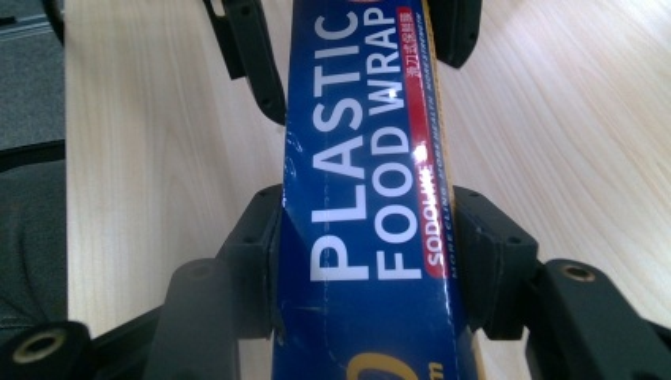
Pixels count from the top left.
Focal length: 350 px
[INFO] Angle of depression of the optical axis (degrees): 66
